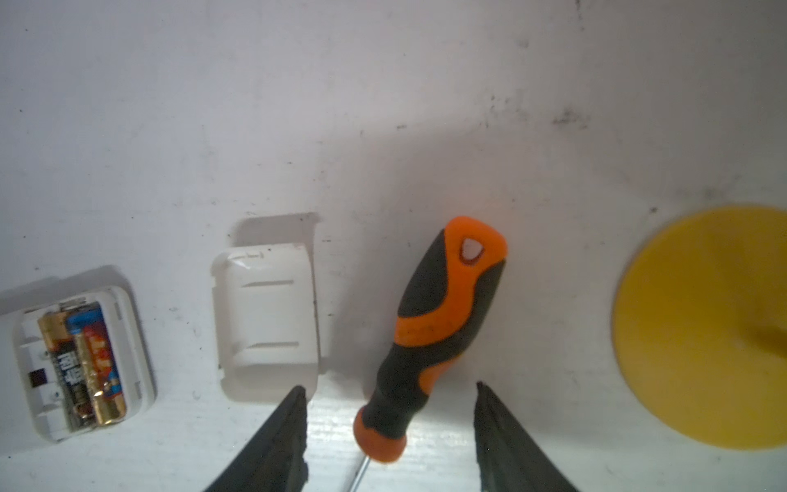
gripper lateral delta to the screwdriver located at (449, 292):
right 18 millimeters
